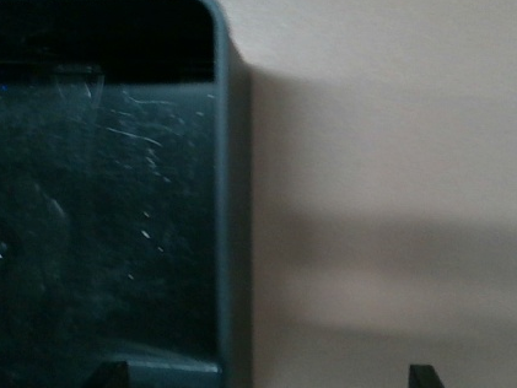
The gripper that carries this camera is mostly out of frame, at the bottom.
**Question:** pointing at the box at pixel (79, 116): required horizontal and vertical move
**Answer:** left: 11.7 cm, up: 9.7 cm

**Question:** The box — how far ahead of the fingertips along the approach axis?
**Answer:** about 11.9 cm

